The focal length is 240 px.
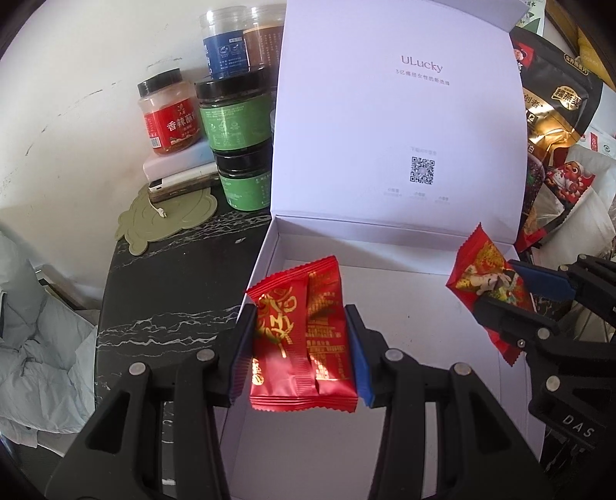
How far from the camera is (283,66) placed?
0.144m

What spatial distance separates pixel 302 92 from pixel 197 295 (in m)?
0.197

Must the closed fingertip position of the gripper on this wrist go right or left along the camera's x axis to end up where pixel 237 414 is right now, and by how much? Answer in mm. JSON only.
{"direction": "left", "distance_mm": 41}

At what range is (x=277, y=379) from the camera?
0.090 metres

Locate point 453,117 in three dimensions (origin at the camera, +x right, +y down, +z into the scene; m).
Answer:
(0.117, -0.098, 0.132)

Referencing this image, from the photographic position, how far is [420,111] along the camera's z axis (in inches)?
5.40

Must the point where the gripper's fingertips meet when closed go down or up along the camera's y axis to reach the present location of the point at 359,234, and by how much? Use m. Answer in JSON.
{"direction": "up", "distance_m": 0.044}

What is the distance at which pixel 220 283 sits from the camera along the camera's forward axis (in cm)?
21.3

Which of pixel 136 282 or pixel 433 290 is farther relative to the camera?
pixel 136 282

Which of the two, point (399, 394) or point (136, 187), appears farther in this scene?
point (136, 187)

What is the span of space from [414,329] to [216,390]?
16.5cm

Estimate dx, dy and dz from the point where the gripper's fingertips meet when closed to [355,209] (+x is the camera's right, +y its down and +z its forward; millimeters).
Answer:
(41, -62, 40)

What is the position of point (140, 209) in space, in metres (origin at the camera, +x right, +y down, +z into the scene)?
(-0.237, -0.054, 0.291)

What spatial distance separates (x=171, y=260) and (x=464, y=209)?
0.941 feet

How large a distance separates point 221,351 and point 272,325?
2.7cm

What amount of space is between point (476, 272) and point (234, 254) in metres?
0.210

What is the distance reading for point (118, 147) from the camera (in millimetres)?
269

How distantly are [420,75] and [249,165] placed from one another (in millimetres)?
179

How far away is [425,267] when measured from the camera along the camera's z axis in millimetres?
197

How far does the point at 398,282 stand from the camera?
0.200m

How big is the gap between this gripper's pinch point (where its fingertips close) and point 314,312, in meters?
0.032

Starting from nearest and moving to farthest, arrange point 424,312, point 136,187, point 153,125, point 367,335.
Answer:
point 367,335
point 424,312
point 153,125
point 136,187

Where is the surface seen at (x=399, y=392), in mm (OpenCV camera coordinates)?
(30, 44, 57)

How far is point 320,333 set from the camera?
95mm

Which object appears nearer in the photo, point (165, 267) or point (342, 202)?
point (342, 202)

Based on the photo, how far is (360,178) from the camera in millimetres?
162

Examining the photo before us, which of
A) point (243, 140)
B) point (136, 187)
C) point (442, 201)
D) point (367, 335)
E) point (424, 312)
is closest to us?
point (367, 335)
